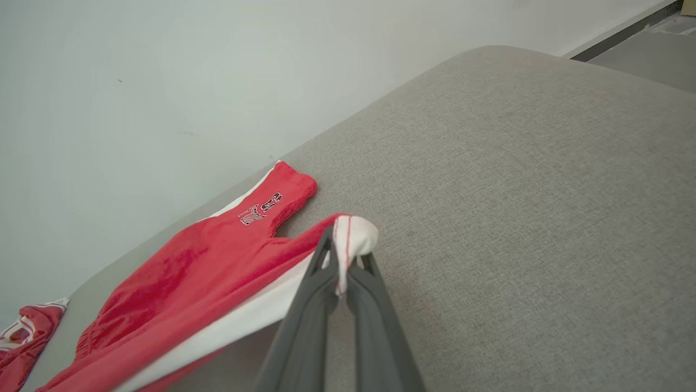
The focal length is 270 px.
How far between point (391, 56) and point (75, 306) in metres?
0.817

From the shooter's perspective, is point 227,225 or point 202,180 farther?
point 202,180

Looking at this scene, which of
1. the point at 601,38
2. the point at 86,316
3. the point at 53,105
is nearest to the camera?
the point at 86,316

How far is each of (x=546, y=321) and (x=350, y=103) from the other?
61.8cm

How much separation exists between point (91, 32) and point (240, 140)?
0.341 metres

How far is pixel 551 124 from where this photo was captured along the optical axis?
235mm

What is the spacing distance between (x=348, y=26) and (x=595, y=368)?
642 mm

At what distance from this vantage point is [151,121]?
24.16 inches

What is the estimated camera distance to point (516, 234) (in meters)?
0.183

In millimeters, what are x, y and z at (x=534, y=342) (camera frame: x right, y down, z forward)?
(105, 82, 145)

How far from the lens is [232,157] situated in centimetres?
70.7

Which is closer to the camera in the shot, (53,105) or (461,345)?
(461,345)

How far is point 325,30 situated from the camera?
0.569 meters

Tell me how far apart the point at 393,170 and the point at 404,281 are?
0.406 feet

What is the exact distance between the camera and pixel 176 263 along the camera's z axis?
0.299 m

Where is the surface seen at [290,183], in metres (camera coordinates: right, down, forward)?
(-0.065, -0.013, 0.318)

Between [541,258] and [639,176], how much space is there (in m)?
0.090

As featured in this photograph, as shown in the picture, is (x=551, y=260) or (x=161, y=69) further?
(x=161, y=69)

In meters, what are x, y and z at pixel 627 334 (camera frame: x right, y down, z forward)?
(0.146, 0.072, 0.129)

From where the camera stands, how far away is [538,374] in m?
0.137

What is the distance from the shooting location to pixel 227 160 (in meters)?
0.710

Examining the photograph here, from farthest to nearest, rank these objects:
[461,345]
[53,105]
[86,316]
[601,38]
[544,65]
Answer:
1. [601,38]
2. [53,105]
3. [86,316]
4. [544,65]
5. [461,345]

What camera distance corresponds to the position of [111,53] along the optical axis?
1.705ft
